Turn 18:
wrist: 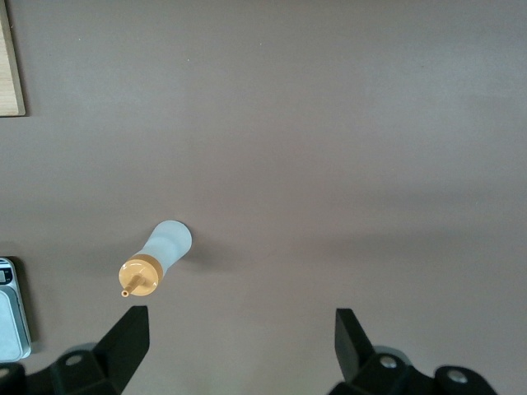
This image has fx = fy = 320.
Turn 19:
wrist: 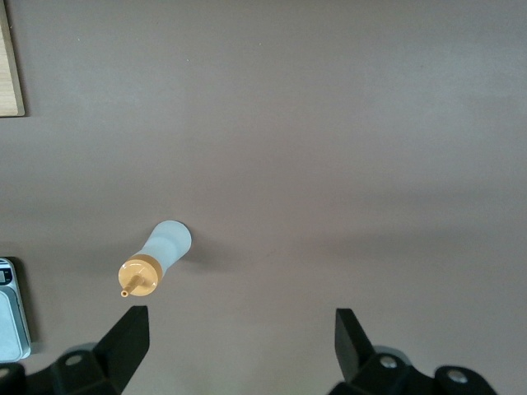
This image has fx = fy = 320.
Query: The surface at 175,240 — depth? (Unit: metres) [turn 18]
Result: 0.509 m.
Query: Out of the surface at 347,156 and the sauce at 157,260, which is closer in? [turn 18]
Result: The sauce at 157,260.
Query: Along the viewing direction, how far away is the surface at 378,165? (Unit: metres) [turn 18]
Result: 0.542 m.
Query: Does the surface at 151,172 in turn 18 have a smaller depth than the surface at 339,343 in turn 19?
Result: No.
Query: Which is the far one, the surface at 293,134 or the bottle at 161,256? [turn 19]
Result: The surface at 293,134.
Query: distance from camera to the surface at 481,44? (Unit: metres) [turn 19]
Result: 0.501 m.
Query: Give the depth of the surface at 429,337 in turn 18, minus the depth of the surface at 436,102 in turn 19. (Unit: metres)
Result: 0.090 m.
